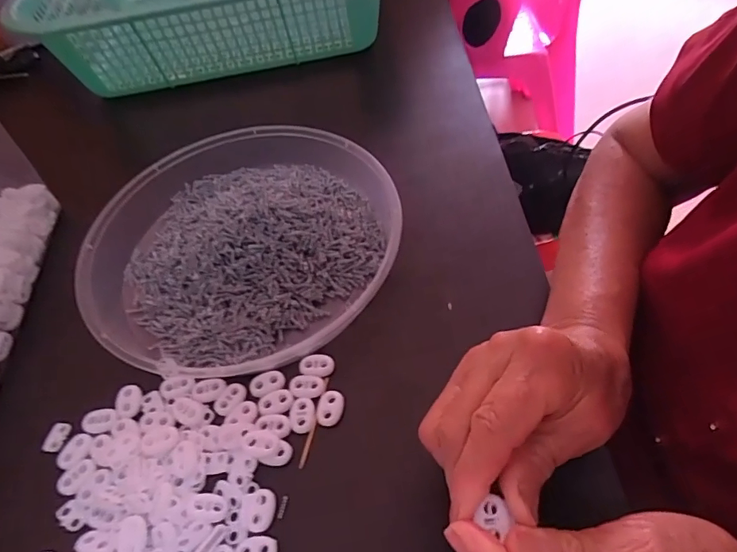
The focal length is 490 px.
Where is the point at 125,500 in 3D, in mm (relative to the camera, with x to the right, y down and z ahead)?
(-140, 130, 293)

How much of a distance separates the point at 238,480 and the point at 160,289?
164 mm

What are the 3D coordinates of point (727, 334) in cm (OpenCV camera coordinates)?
(18.3, 3.0, 23.9)

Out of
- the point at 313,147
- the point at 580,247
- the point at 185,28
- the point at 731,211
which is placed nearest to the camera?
the point at 731,211

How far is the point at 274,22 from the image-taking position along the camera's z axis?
0.502 meters

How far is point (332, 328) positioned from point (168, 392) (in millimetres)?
120

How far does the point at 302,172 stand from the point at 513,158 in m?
0.421

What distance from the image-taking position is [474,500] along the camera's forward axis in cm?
19.9

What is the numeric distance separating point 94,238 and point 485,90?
145.7 centimetres

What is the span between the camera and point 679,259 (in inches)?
10.30

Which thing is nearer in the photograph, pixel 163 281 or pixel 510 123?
pixel 163 281

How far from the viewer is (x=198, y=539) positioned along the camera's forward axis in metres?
0.277

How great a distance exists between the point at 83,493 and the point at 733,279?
1.250ft

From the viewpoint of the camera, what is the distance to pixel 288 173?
43.4 cm

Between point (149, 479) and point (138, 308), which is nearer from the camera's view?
point (149, 479)

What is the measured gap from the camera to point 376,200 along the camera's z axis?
398 millimetres

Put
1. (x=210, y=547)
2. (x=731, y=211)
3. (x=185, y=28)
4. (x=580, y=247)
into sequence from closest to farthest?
(x=731, y=211), (x=210, y=547), (x=580, y=247), (x=185, y=28)

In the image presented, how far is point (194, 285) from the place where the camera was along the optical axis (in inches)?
14.56

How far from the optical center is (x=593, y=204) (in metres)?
0.326

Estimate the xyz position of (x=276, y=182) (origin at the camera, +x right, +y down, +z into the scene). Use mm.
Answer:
(-76, -78, 415)

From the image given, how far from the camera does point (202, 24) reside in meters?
0.490

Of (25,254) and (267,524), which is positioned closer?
(267,524)

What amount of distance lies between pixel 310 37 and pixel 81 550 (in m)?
0.486
